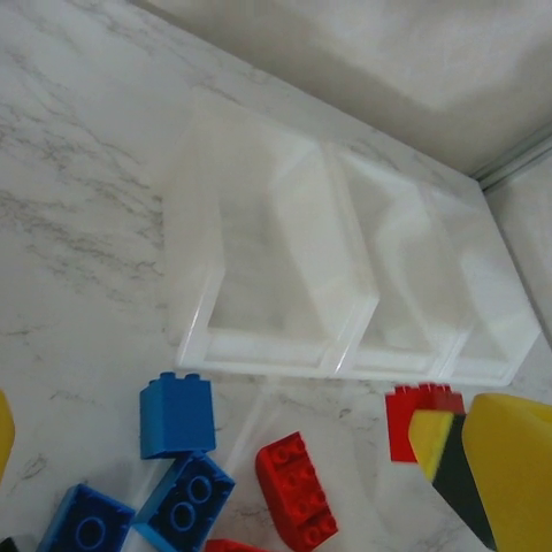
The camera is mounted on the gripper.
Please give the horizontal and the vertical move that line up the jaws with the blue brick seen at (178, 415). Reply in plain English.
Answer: Approximately 3.2 centimeters to the left and 11.2 centimeters down.
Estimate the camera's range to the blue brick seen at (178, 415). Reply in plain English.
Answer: Roughly 24.1 centimeters.
